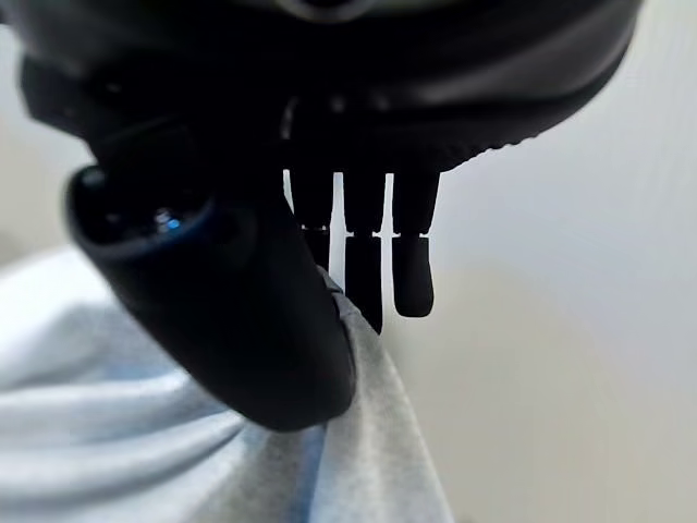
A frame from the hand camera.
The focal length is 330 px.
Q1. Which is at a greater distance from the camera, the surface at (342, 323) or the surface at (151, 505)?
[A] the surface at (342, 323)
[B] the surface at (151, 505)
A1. B

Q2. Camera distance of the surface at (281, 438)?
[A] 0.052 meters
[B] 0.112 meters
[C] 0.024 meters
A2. B

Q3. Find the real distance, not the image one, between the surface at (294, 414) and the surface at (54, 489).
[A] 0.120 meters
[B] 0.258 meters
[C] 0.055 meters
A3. A

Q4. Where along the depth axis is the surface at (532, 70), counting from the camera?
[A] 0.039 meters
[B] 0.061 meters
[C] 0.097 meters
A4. B

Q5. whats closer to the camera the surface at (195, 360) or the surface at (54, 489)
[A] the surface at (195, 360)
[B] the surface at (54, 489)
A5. A

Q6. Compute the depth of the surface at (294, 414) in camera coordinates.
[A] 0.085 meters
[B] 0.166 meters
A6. A

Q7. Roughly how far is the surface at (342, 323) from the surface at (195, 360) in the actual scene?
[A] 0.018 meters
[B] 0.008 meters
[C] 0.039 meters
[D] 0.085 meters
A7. C

